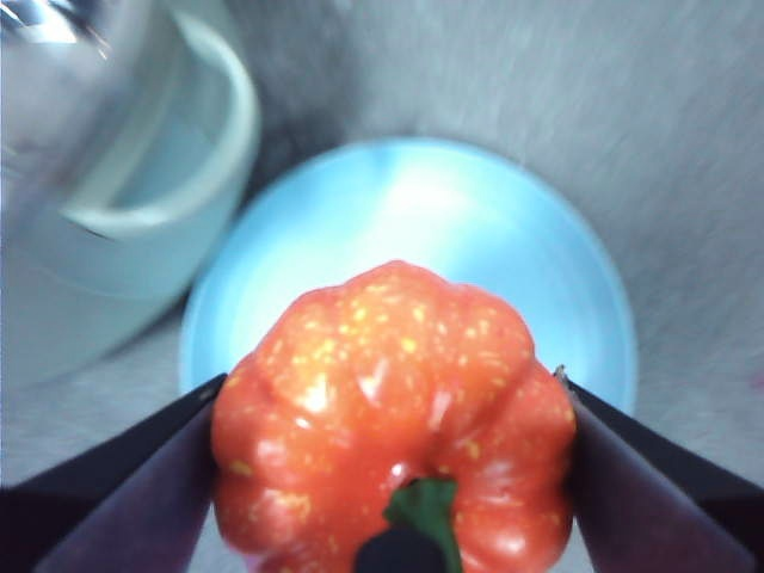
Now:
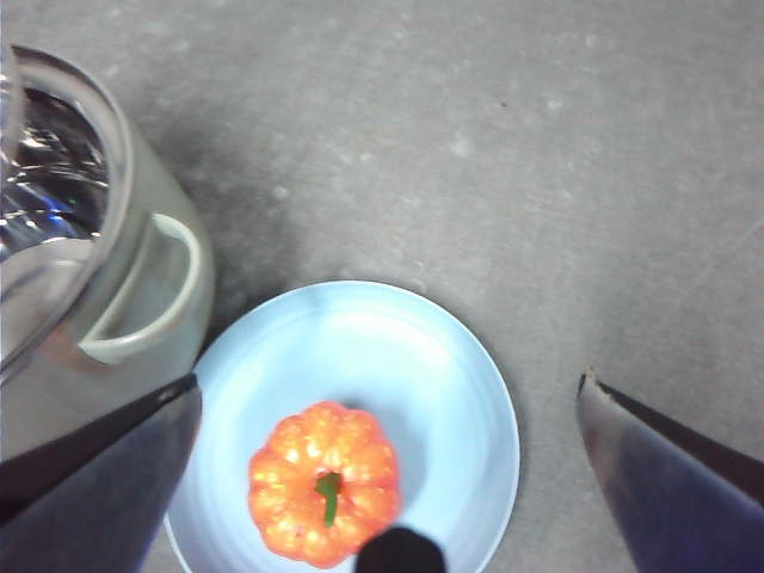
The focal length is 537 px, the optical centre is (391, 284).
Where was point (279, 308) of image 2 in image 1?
[339, 171]
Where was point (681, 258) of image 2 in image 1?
out of view
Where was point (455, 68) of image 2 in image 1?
out of view
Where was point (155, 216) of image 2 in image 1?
[184, 24]
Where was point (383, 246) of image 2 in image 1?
[476, 97]
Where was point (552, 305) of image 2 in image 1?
[687, 203]
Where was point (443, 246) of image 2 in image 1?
[556, 106]
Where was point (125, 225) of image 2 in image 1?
[140, 35]
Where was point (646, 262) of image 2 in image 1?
out of view
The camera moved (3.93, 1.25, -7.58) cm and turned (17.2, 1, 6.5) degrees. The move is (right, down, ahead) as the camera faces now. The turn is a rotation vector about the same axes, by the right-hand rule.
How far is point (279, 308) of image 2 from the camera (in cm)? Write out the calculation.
Match in image 1: (339, 171)
Lens distortion: small
Corrected for the turn = (339, 171) rotated by (-17.2, -1, -6.5) degrees = (327, 341)
Shift in x = 327 - 279 = 48 px
Pixels from centre = 327 - 391 = -64 px
Depth = (focal length * move right - pixels from centre * move ahead) / shift = (537 * 3.93 - (-64) * (-7.58)) / 48 = (2110.41 - 485.12) / 48 = 1625.29 / 48 = 33.9 cm
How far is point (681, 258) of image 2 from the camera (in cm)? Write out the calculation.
Match in image 1: out of view, so can't triangulate
Depth by eye ~ 36.9 cm
